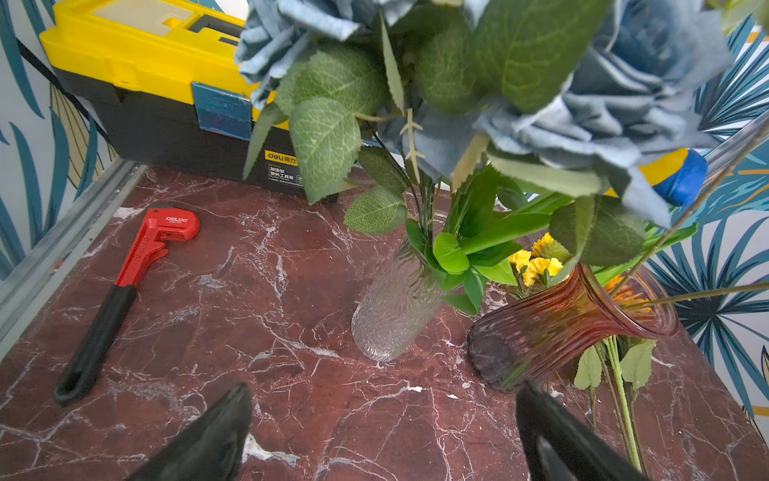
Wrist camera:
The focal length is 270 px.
Horizontally, does moving the gripper right lead toward the red wrench at (169, 224)? Yes or no? No
Is the hand placed to the right of the black handle at (78, 376)? Yes or no? Yes
in the photo, does the red wrench at (169, 224) have to go down or up to get to the black handle at (78, 376)? Down
